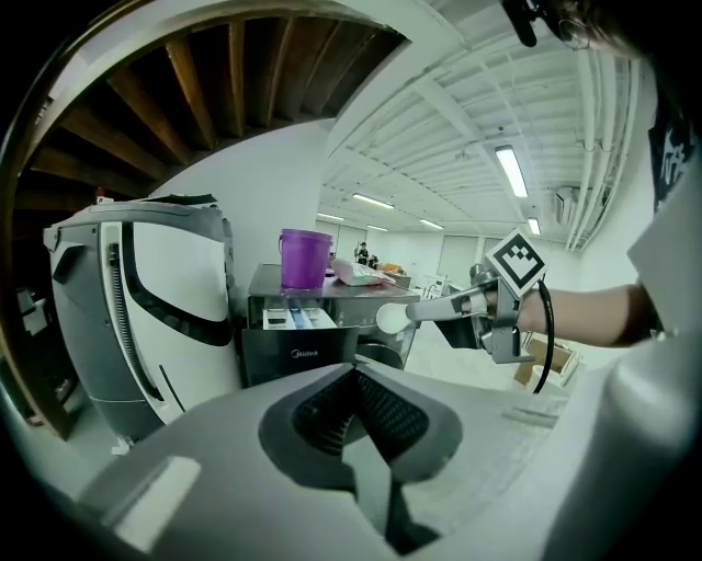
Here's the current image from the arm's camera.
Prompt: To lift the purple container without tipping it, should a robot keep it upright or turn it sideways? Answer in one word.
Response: Upright

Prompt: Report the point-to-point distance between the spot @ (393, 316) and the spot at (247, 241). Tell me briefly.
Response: Around 1.76 metres.

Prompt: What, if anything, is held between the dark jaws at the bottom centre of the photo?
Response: Nothing, they're empty

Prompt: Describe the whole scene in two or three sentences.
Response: A wide fisheye view shows a bright white room with ceiling lights and a wooden staircase overhead at the left. A large grey and white machine stands beside a dark appliance with an open drawer and things on top. At the right, a person's arm is next to a device carrying a black and white square marker.

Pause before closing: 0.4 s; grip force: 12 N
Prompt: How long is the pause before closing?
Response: The pause before closing is 0.4 s.

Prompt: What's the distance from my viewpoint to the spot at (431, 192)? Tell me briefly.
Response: 3.11 metres, roughly.

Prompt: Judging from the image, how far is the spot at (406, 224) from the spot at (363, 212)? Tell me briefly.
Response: They're about 1.70 metres apart.

